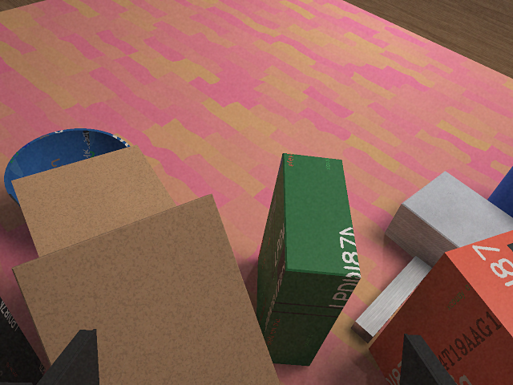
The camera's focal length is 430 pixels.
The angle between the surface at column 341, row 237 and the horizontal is 0°.
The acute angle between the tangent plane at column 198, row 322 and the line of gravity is 50°.
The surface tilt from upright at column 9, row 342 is 0°.
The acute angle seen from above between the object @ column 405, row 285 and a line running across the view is 45°.
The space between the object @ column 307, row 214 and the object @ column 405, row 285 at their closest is 1.3 inches.
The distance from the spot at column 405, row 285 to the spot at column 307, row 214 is 5.7 inches.
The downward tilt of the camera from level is 47°.
